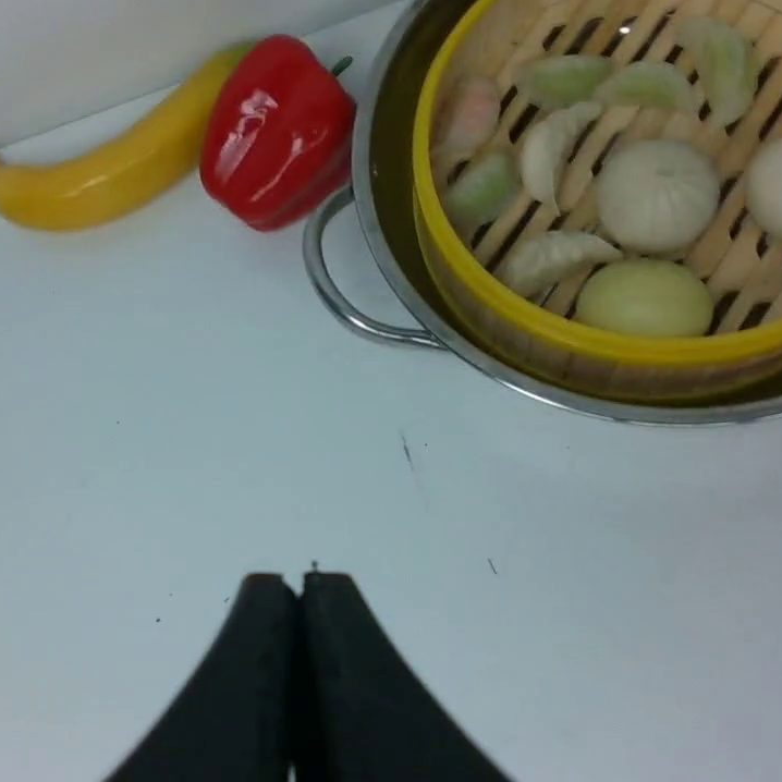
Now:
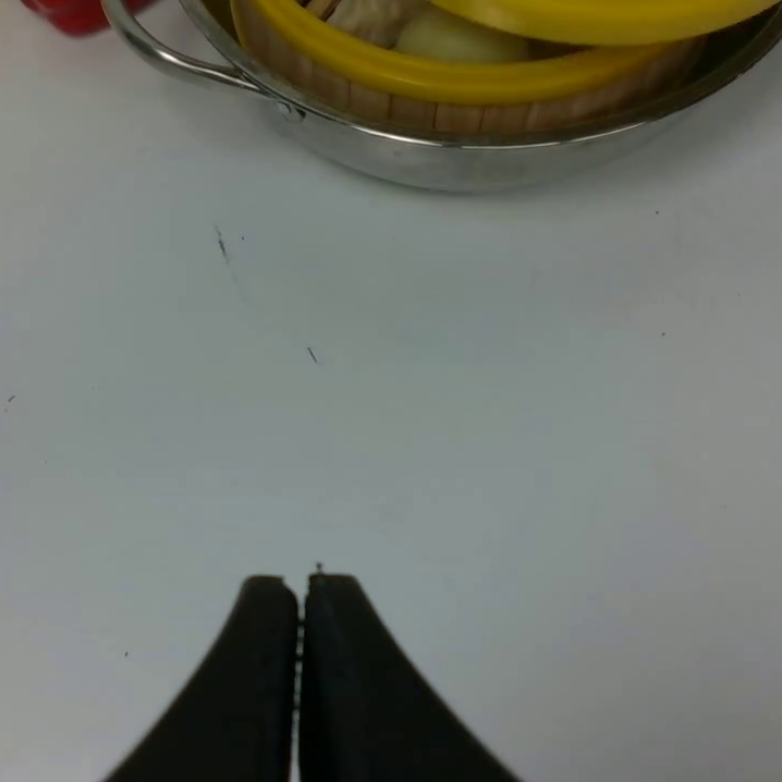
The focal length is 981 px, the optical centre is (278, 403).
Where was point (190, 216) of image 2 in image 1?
[376, 421]
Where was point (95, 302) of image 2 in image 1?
[296, 507]
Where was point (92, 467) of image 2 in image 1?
hidden
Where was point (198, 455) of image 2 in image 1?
hidden
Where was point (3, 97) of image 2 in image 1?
[205, 295]
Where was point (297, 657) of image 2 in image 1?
on the gripper
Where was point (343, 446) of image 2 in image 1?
[520, 659]
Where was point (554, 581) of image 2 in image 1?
out of view
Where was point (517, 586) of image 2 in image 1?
out of view
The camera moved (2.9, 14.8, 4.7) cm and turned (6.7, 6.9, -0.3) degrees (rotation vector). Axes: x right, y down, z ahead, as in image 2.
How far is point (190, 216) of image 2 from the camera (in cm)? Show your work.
Match in image 1: (376, 421)
Lens distortion: small
With the camera's turn undone = (376, 421) rotated by (-6.7, -6.9, 0.3) degrees = (257, 537)
Shift in y = 537 − 216 = 321 px
Pixels from centre = 537 − 403 = 134 px
Depth = (focal length × move down − pixels from centre × move ahead) ÷ shift = (981 × 14.8 − 134 × 4.7) ÷ 321 = (14518.8 − 629.8) ÷ 321 = 13889 ÷ 321 = 43.3 cm
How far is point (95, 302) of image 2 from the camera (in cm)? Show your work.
Match in image 1: (296, 507)
Lens distortion: small
With the camera's turn undone = (296, 507) rotated by (-6.7, -6.9, 0.3) degrees = (176, 626)
Shift in y = 626 − 302 = 324 px
Pixels from centre = 626 − 403 = 223 px
Depth = (focal length × move down − pixels from centre × move ahead) ÷ shift = (981 × 14.8 − 223 × 4.7) ÷ 324 = (14518.8 − 1048.1) ÷ 324 = 13470.7 ÷ 324 = 41.6 cm
